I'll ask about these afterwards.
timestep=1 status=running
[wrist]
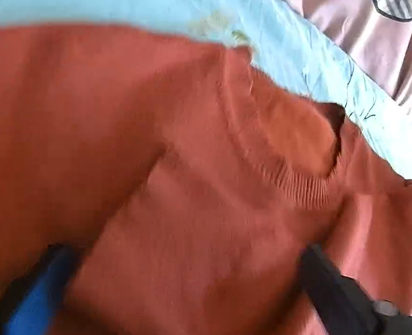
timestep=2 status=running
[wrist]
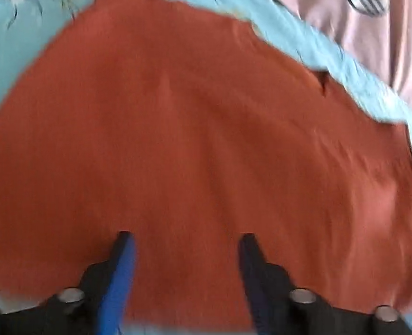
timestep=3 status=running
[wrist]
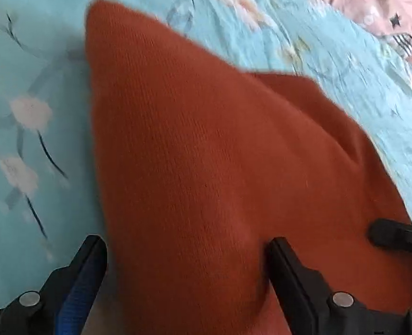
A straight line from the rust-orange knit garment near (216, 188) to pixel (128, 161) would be 4 centimeters long.
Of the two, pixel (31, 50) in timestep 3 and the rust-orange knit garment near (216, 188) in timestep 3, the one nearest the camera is the rust-orange knit garment near (216, 188) in timestep 3.
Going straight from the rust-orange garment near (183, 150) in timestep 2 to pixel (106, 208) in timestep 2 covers 6 centimeters.
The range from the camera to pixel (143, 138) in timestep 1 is 13 centimeters.
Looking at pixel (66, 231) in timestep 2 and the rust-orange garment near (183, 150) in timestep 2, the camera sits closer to pixel (66, 231) in timestep 2.
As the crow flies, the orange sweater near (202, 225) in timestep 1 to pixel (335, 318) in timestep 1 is 7 centimeters.
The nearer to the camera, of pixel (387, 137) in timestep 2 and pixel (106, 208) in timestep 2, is pixel (106, 208) in timestep 2.
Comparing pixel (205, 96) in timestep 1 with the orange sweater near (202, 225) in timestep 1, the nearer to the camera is the orange sweater near (202, 225) in timestep 1.
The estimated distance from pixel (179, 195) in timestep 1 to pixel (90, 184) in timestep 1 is 4 centimeters.
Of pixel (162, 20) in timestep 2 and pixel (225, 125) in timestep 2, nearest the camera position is pixel (225, 125) in timestep 2.
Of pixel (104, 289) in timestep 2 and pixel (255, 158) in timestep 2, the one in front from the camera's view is pixel (104, 289) in timestep 2.
